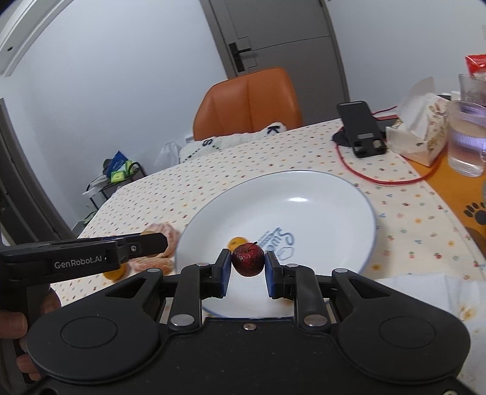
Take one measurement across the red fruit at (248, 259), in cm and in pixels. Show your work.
Actual size ≈ 2.1 cm
Endpoints: (248, 242), (248, 276)
Apparent size = 276 − 242 = 34 px
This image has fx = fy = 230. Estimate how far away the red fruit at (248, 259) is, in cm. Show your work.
Depth = focal length × actual size ÷ apparent size = 230 × 2.1 ÷ 34 = 14.2 cm
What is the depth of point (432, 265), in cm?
15.1
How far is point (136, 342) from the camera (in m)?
0.04
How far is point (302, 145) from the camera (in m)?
0.44
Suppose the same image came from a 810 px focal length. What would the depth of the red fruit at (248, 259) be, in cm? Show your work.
Depth = focal length × actual size ÷ apparent size = 810 × 2.1 ÷ 34 = 50.0 cm
